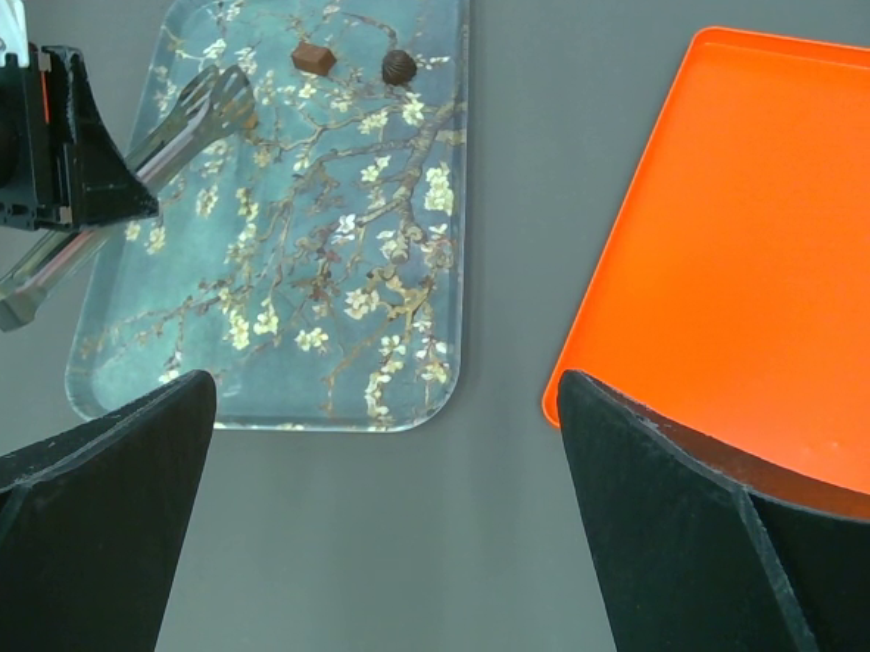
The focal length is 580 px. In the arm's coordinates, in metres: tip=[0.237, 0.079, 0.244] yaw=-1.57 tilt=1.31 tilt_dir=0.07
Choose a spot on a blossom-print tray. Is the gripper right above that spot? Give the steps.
Blossom-print tray: at (296, 268)
Going straight down, the gripper lands at: (483, 490)
Error right in the picture ≈ -0.132 m
Error up in the picture ≈ 0.165 m
Picture right, in the arm's axes = (cos(yaw), sin(yaw)) = (cos(-1.57), sin(-1.57)) = (0.001, -1.000)
Picture up, in the arm's axes = (-sin(yaw), cos(yaw)) = (1.000, 0.001)
Move = error right × picture right + error up × picture up = -0.132 × (0.001, -1.000) + 0.165 × (1.000, 0.001) = (0.165, 0.132) m
Goal = tip + move = (0.237, 0.079) + (0.165, 0.132) = (0.402, 0.211) m
Distance to move = √(0.165² + 0.132²) = 0.211 m
Lined up (within 0.02 m)? 0.211 ≥ 0.02, so no
